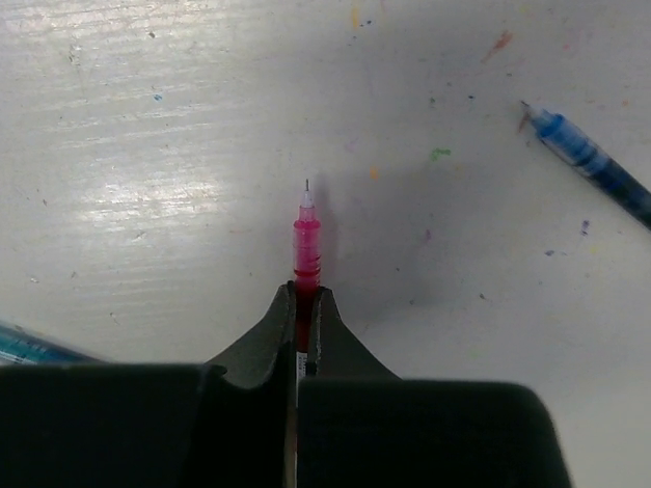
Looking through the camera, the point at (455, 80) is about 5 in away.
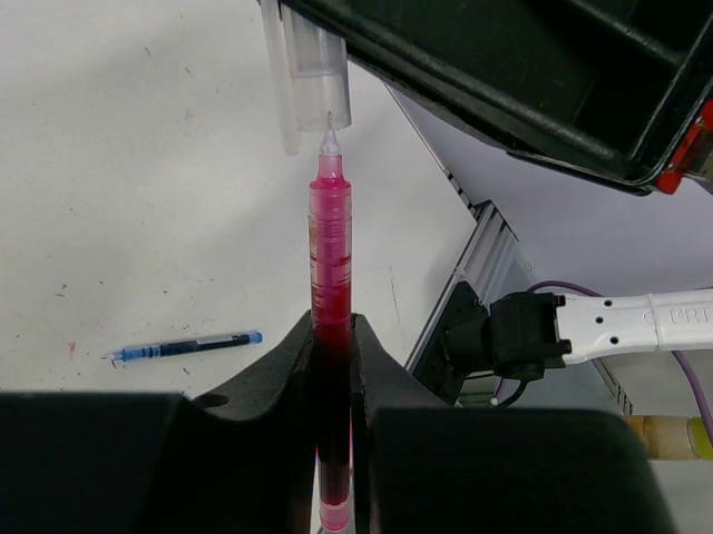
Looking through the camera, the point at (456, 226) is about 25 in away.
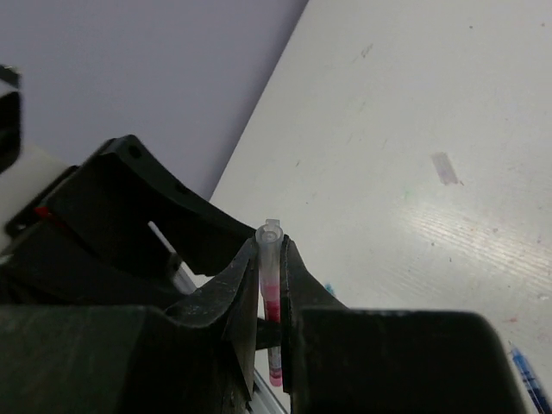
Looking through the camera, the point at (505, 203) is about 13 in away.
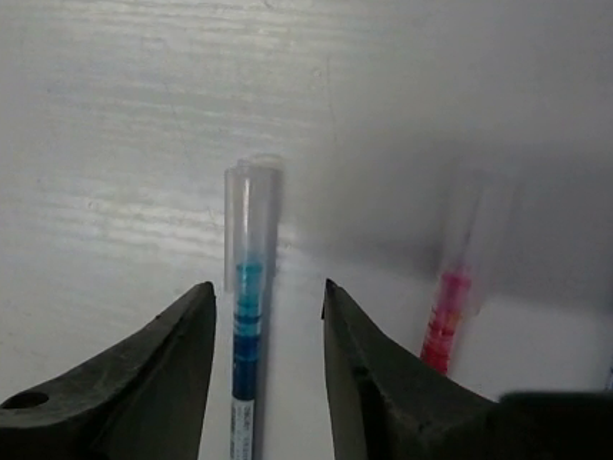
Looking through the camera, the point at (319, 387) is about 8 in away.
